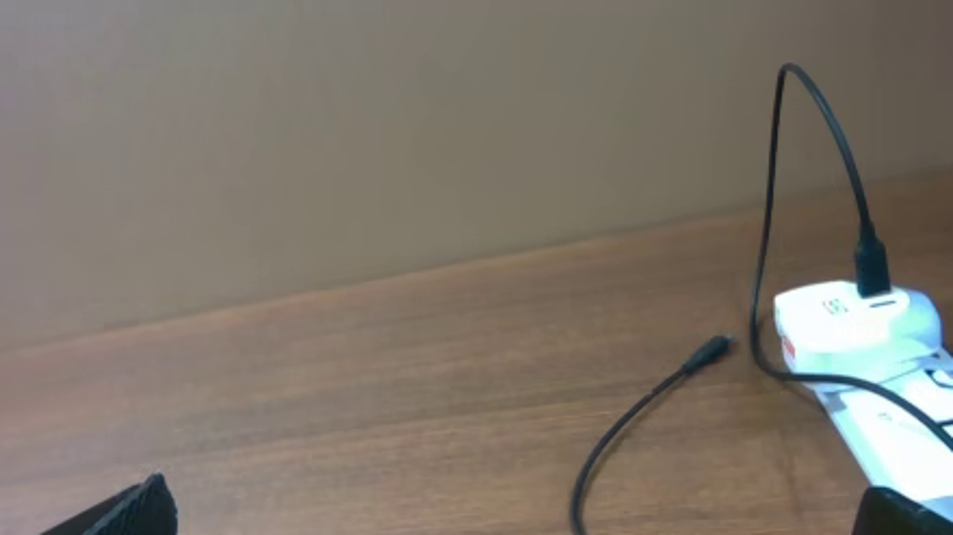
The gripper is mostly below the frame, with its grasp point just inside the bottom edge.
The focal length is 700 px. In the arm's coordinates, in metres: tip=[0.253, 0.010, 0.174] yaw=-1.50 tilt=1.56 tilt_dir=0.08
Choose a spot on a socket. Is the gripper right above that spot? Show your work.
Socket: at (884, 442)
Going straight down, the gripper lands: below the picture
Offset right in the picture ≈ 0.127 m
Offset up in the picture ≈ 0.173 m
Picture right, in the arm's axes = (cos(yaw), sin(yaw)) = (cos(-1.50), sin(-1.50)) = (0.071, -0.997)
Picture up, in the arm's axes = (-sin(yaw), cos(yaw)) = (0.997, 0.071)
Move = offset right · picture right + offset up · picture up = 0.127 · (0.071, -0.997) + 0.173 · (0.997, 0.071) = (0.181, -0.114) m
New position = tip + move = (0.253, 0.010) + (0.181, -0.114) = (0.434, -0.104) m
Length of the move = √(0.181² + (-0.114)²) = 0.214 m
Lined up (within 0.02 m)? 0.214 ≥ 0.02, so no
